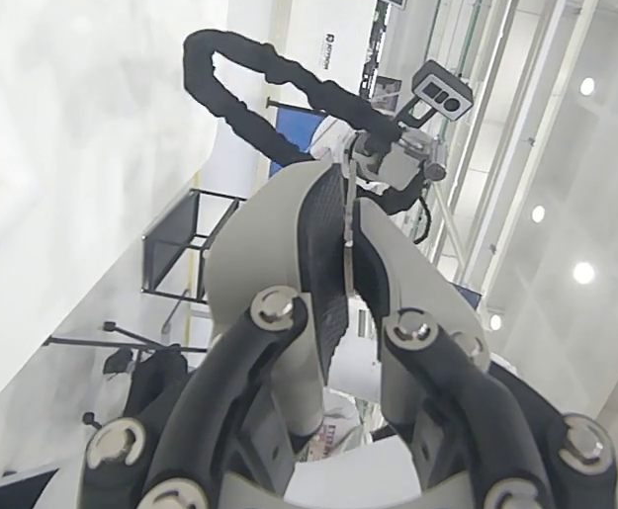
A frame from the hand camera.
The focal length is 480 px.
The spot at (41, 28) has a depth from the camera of 0.315 m.
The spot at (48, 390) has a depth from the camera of 2.055 m.
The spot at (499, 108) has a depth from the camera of 5.147 m.
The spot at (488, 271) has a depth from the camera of 5.552 m.
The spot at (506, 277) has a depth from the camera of 5.594 m.
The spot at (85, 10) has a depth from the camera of 0.364 m.
